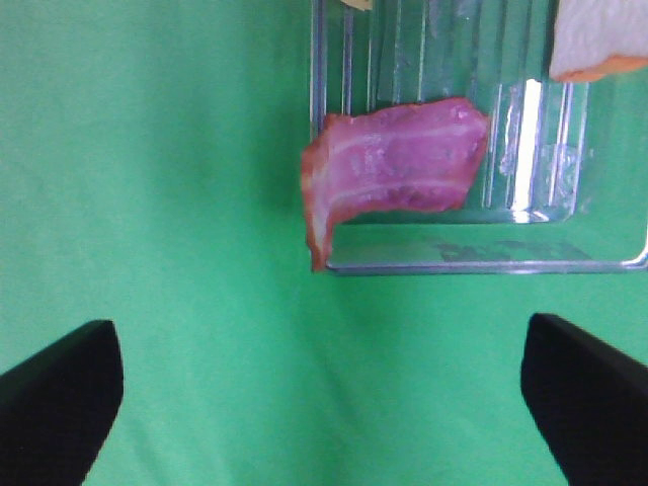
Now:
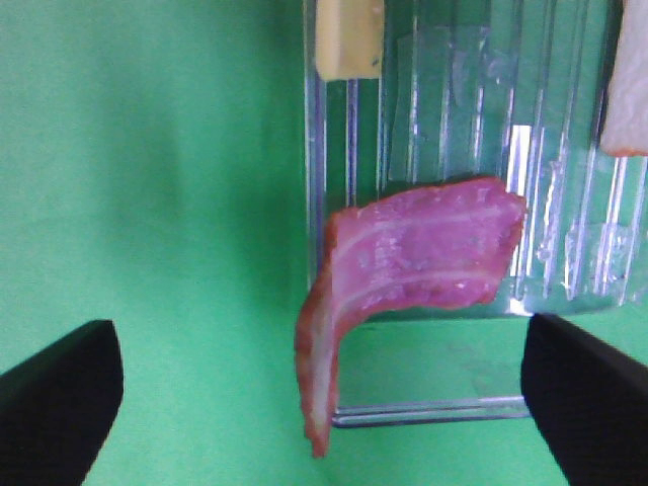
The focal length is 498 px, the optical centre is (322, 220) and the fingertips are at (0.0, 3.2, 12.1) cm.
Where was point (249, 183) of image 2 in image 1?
[263, 97]
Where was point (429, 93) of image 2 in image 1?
[411, 27]
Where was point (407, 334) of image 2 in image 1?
[391, 235]
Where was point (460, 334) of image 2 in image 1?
[434, 232]
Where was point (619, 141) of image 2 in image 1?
[562, 66]
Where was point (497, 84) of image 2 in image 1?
[466, 21]
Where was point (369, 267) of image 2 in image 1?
[359, 171]
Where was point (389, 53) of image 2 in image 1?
out of view
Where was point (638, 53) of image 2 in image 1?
out of view
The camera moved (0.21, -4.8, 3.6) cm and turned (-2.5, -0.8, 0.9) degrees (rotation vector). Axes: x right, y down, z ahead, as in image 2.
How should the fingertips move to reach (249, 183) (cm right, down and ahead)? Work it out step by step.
Same point in image 1: (263, 97)
Lens distortion: small
Corrected for the turn = (263, 97) rotated by (2.5, 0.8, -0.9) degrees = (267, 75)
Shift in y = 75 − 183 = -108 px
Pixels from centre = 75 − 220 = -145 px
Depth = (focal length × move down − pixels from centre × move ahead) / shift = (498 × (-4.8) − (-145) × 3.6) / (-108) = (-2390.4 − (-522)) / (-108) = -1868.4 / (-108) = 17.3 cm
Right of the camera = (x − centre x) × depth / focal length = (249 − 322) × 17.3 / 498 = -2.5 cm
Down from the camera = (y − centre y) × depth / focal length = (183 − 220) × 17.3 / 498 = -1.3 cm
Offset = (right, down, depth) − fingertips = (-2.5, -1.3, 17.3) − (0.0, 3.2, 12.1) = (-2.5, -4.5, 5.2) cm
If I closed now, would that point be between the fingertips? no
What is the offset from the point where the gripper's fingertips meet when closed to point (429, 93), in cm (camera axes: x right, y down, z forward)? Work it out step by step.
Same point in image 1: (411, 27)
Lens distortion: small
Corrected for the turn = (411, 27) rotated by (2.5, 0.8, -0.9) degrees = (417, 0)
Shift in y = 0 − 93 = -93 px
Pixels from centre = 0 − 220 = -220 px
Depth = (focal length × move down − pixels from centre × move ahead) / shift = (498 × (-4.8) − (-220) × 3.6) / (-93) = (-2390.4 − (-792)) / (-93) = -1598.4 / (-93) = 17.2 cm
Right of the camera = (x − centre x) × depth / focal length = (429 − 322) × 17.2 / 498 = 3.7 cm
Down from the camera = (y − centre y) × depth / focal length = (93 − 220) × 17.2 / 498 = -4.4 cm
Offset = (right, down, depth) − fingertips = (3.7, -4.4, 17.2) − (0.0, 3.2, 12.1) = (3.7, -7.6, 5.1) cm
If I closed now, would that point be between the fingertips? no
